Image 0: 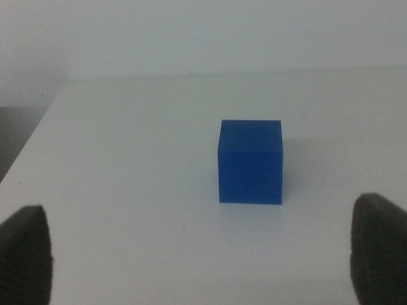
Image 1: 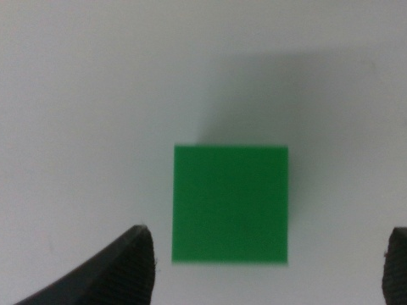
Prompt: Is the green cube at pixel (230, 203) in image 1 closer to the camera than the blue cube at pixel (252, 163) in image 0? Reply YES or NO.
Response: YES.

